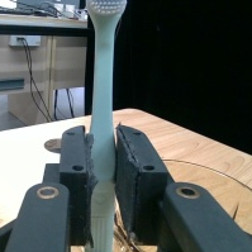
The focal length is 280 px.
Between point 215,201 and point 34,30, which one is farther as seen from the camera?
point 34,30

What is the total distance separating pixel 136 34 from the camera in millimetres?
1520

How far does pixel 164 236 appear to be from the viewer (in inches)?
3.11

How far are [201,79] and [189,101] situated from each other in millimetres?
121

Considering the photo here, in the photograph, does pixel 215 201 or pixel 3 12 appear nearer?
pixel 215 201

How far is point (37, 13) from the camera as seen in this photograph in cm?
153.9

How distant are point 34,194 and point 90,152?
1.26 inches

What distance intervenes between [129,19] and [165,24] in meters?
0.20

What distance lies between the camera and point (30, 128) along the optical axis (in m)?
0.44

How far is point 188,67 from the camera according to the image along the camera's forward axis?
1354mm

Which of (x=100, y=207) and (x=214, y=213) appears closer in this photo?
(x=214, y=213)

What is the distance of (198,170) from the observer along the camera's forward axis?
0.18 metres

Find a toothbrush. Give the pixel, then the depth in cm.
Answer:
(103,85), 9.6 cm

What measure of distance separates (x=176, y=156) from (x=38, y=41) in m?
1.29

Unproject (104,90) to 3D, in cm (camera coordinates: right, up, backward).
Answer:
(-0.8, 1.2, -9.6)

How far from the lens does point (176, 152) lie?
17.17 inches

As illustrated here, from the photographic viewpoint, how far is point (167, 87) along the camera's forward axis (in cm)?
146.0

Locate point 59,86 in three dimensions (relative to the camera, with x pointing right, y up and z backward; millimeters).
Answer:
(-424, 248, -1691)
